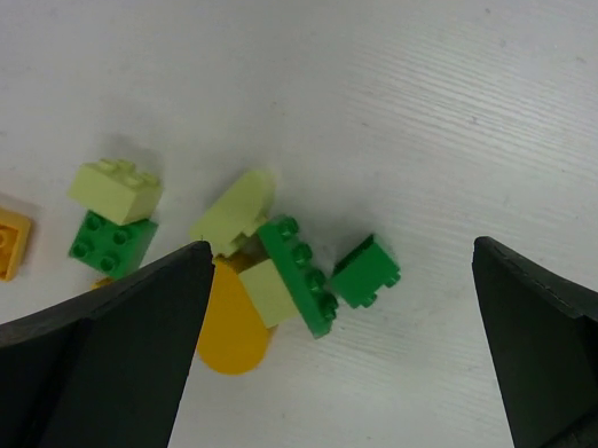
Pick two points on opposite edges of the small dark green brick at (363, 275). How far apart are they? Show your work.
True size ~ 3.2 cm
Edges: (340, 296), (388, 254)
Apparent size = sqrt((388 - 340)**2 + (296 - 254)**2) = 64 px
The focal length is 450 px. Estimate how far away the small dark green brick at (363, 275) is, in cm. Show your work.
Depth = focal length * true size / apparent size = 450 * 3.2 / 64 = 22.5 cm
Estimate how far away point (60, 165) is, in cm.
25.5
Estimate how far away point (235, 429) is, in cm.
26.6
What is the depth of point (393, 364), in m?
0.260
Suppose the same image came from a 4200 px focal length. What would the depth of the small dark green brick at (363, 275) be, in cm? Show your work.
Depth = focal length * true size / apparent size = 4200 * 3.2 / 64 = 210.0 cm
